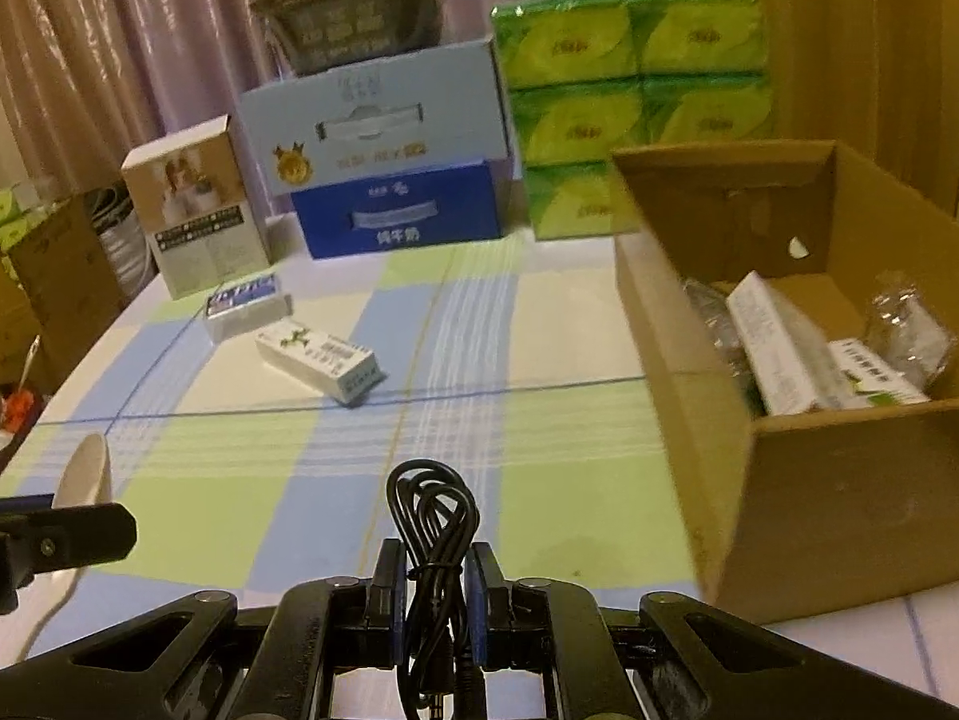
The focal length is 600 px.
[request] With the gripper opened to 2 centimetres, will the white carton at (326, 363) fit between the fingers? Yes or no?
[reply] no
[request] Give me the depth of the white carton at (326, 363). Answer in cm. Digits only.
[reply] 46.2
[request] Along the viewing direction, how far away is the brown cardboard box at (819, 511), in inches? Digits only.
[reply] 7.6
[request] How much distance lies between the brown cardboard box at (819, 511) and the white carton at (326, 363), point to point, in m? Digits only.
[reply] 0.363
